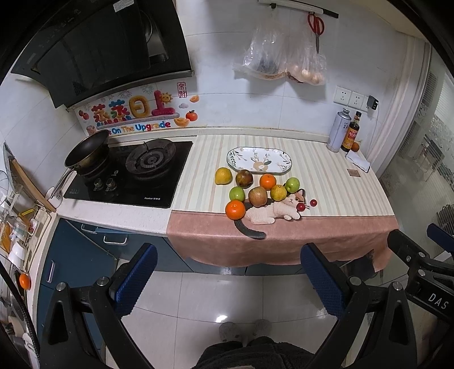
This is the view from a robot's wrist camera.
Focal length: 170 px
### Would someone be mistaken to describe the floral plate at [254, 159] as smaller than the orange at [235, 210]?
yes

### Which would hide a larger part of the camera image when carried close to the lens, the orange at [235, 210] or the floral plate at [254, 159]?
the floral plate

